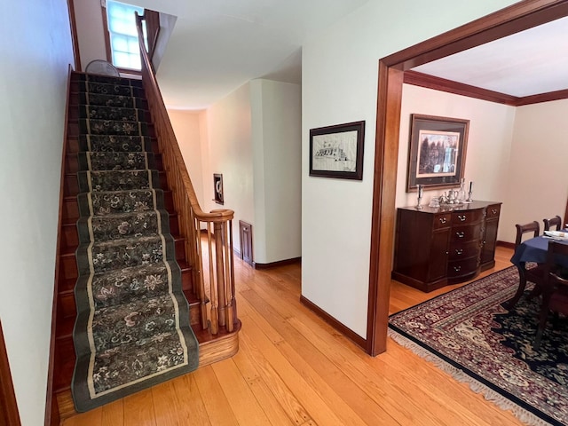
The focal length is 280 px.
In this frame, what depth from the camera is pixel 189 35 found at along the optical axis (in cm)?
227

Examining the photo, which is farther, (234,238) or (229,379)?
(234,238)

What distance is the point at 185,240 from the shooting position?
8.02 ft

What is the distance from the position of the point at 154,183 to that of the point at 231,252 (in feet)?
4.72

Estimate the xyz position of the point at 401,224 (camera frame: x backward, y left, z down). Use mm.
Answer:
(-3355, -1417, 144)

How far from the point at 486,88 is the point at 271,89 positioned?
288cm

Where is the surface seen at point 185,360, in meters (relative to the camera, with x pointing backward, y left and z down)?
(-1.92, 0.67, 1.02)

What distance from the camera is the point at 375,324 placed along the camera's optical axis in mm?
2057

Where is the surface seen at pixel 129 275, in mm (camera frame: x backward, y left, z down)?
(-2100, 1167, 472)

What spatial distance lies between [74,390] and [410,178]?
140 inches

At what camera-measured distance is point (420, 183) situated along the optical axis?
11.4ft

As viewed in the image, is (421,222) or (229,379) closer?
(229,379)

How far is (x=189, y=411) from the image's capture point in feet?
5.43

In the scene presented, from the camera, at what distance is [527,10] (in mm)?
1162

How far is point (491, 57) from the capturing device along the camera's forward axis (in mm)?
2600

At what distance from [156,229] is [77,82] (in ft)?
8.63

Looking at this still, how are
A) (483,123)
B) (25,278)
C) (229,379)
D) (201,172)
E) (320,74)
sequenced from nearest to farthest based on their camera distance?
(25,278) → (229,379) → (320,74) → (483,123) → (201,172)

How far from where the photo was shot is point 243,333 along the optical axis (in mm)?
2408

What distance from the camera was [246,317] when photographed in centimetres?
266

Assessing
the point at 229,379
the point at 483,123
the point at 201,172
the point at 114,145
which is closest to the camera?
the point at 229,379

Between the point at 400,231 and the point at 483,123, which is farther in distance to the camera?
the point at 483,123

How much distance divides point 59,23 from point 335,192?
11.6 feet

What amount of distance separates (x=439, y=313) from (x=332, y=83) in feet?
7.59
